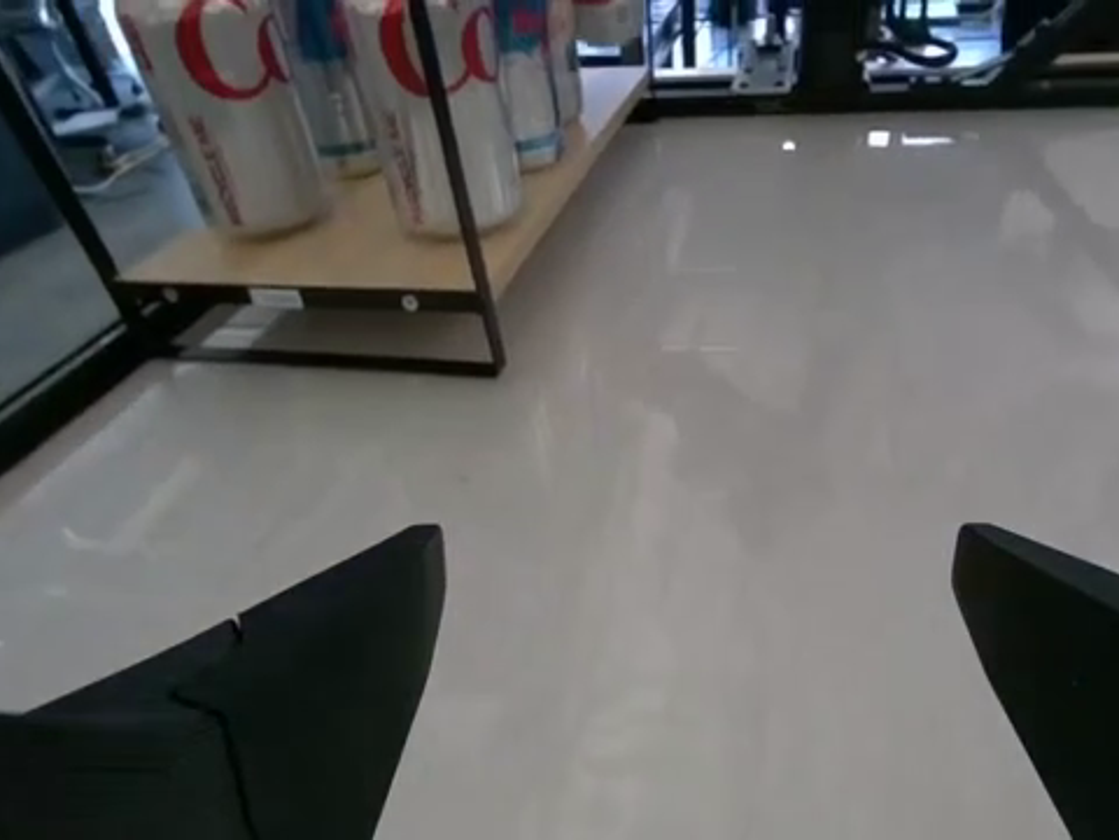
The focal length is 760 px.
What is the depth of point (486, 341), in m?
0.375
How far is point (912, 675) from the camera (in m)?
0.223
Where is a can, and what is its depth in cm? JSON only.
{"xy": [208, 43], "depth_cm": 33.2}
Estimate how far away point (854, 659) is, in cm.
22.9
